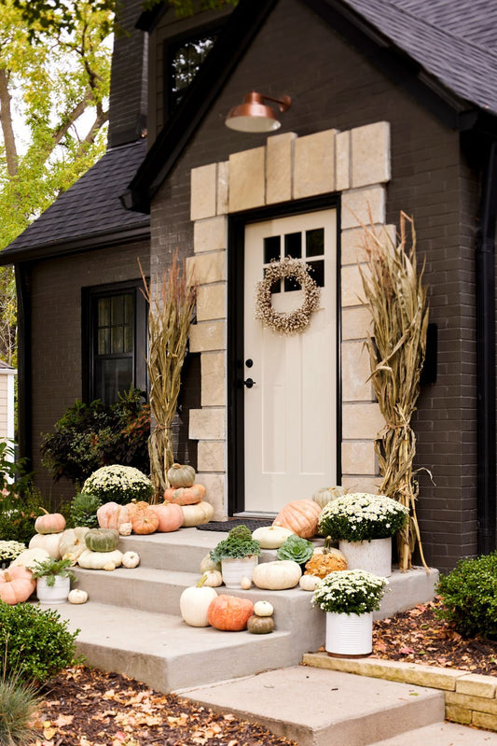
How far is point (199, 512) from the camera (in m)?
7.484
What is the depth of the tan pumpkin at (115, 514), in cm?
714.8
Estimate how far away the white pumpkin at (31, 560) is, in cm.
673.0
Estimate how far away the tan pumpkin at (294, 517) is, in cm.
644.5
